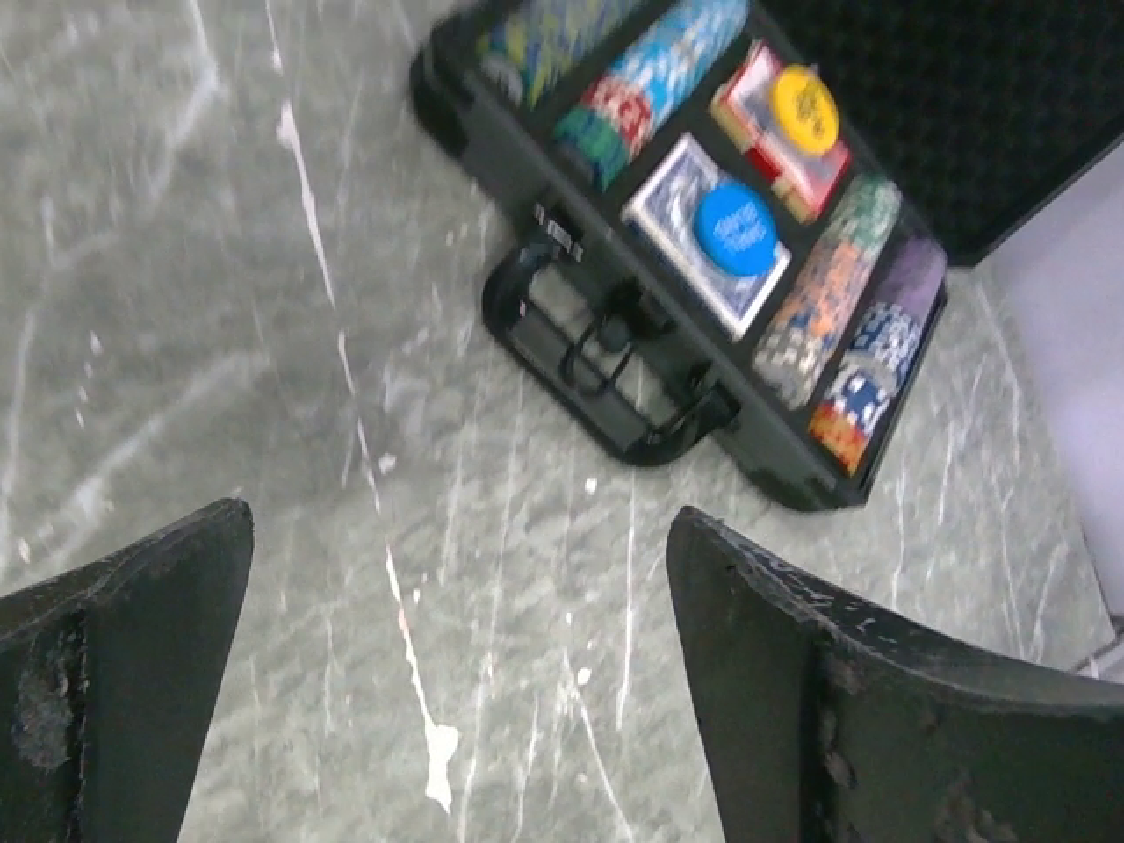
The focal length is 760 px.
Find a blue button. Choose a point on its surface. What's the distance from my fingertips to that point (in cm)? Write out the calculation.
Where the fingertips would meet: pixel (455, 515), depth: about 14.9 cm
Blue button: pixel (733, 220), depth: about 37.7 cm
Ahead = object depth - fingertip depth = 37.7 - 14.9 = 22.8 cm
Right of the fingertips: about 12.9 cm
Down from the fingertips: about -12.0 cm
Distance = sqrt(ahead^2 + right^2 + down^2) = sqrt(22.8^2 + 12.9^2 + (-12.0)^2) = 28.8 cm
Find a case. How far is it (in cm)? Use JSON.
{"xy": [982, 136], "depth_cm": 50.1}
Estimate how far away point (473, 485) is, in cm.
36.3
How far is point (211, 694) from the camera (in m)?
0.13
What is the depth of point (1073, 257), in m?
0.65
